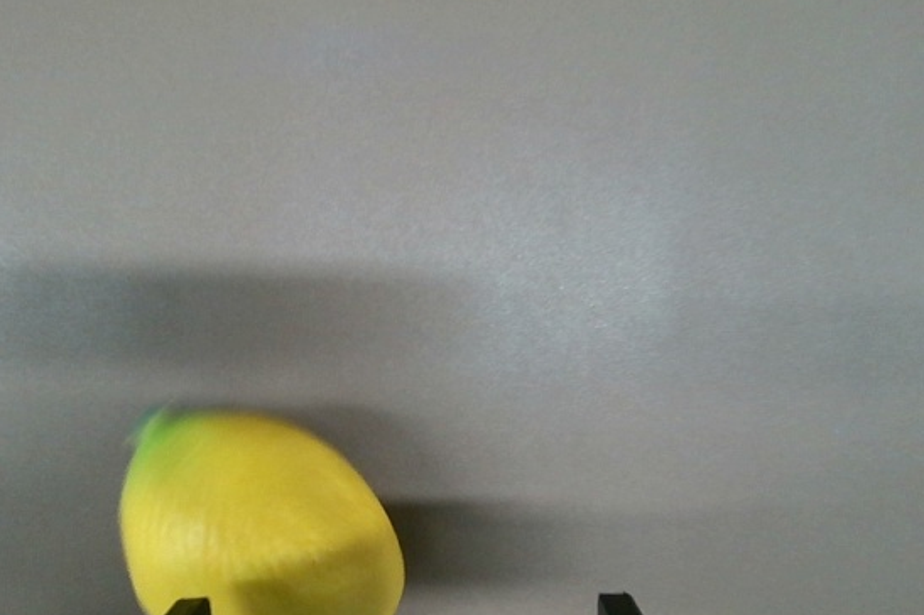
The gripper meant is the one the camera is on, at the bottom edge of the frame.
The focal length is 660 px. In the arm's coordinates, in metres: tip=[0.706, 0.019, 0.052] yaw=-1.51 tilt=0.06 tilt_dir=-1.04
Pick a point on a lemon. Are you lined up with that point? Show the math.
Lemon: pixel (260, 549)
Going straight down, the gripper lands at: (407, 574)
Error right in the picture ~ -0.035 m
Error up in the picture ~ 0.016 m
Picture right, in the arm's axes = (cos(yaw), sin(yaw)) = (cos(-1.51), sin(-1.51)) = (0.061, -0.998)
Picture up, in the arm's axes = (-sin(yaw), cos(yaw)) = (0.998, 0.061)
Move = error right * picture right + error up * picture up = -0.035 * (0.061, -0.998) + 0.016 * (0.998, 0.061) = (0.014, 0.036) m
Goal = tip + move = (0.706, 0.019) + (0.014, 0.036) = (0.720, 0.055) m
Length of the move = sqrt(0.014**2 + 0.036**2) = 0.039 m
Lined up (within 0.02 m)? 0.039 >= 0.02, so no
